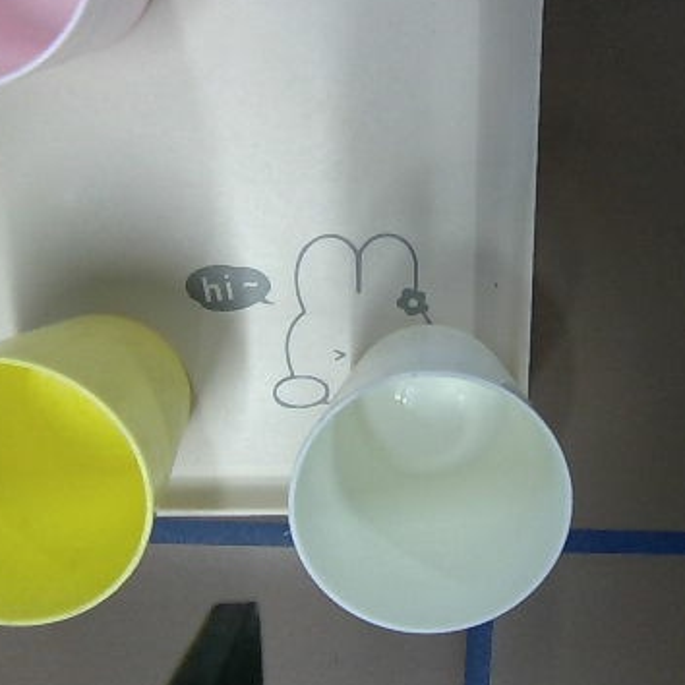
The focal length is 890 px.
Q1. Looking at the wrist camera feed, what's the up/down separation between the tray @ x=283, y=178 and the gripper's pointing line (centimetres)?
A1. 8.3 centimeters up

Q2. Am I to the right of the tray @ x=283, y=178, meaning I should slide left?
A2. yes

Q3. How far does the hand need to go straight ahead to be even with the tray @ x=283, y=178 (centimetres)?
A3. 14.3 centimeters

